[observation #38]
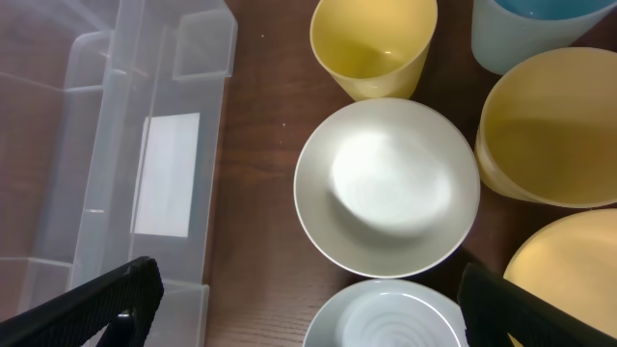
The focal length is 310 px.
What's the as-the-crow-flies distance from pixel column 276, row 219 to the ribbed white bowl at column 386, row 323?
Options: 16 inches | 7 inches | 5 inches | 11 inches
5 inches
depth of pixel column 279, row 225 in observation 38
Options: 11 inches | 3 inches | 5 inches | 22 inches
11 inches
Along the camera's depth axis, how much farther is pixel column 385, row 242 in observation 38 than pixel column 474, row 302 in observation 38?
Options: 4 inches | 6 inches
6 inches
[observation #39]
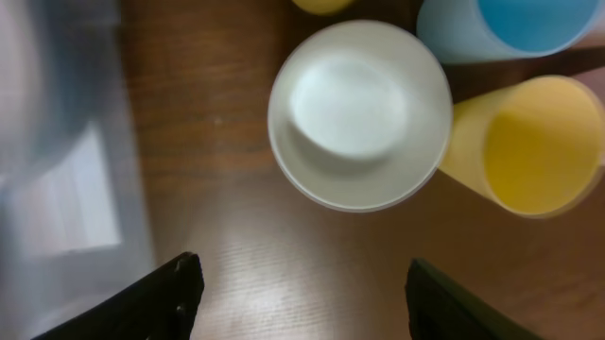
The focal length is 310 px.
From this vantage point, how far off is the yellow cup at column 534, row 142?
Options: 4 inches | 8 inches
8 inches
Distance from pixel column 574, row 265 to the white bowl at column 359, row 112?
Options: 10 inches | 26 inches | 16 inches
10 inches
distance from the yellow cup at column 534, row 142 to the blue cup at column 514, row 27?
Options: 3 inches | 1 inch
3 inches
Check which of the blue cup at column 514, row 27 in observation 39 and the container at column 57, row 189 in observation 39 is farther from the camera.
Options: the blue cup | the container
the container
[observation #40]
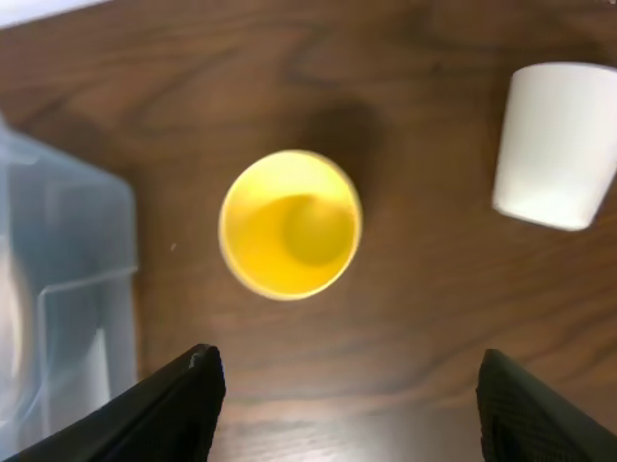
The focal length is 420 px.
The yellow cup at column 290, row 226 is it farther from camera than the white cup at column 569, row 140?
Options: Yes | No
Yes
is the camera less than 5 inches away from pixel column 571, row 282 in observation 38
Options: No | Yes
No
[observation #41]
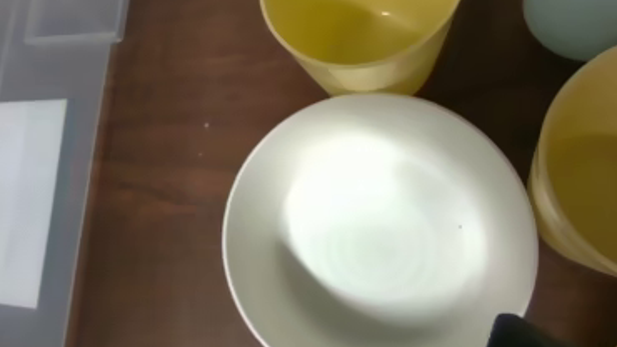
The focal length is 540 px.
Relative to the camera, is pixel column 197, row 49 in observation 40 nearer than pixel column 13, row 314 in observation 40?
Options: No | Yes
No
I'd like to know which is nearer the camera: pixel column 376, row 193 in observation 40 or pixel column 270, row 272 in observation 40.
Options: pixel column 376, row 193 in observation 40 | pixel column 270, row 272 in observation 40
pixel column 270, row 272 in observation 40
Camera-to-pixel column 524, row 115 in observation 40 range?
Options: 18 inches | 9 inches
9 inches
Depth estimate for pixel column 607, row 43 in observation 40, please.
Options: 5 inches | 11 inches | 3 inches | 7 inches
11 inches
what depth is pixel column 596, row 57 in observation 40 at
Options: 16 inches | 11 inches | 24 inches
11 inches
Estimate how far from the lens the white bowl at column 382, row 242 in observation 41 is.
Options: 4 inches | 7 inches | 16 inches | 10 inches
10 inches
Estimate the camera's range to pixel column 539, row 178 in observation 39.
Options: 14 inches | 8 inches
8 inches
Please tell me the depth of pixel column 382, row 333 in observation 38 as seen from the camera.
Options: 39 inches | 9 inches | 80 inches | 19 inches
9 inches
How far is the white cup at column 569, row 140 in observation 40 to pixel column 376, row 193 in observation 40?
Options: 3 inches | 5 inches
5 inches
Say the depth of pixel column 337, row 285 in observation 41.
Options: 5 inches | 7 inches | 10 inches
10 inches
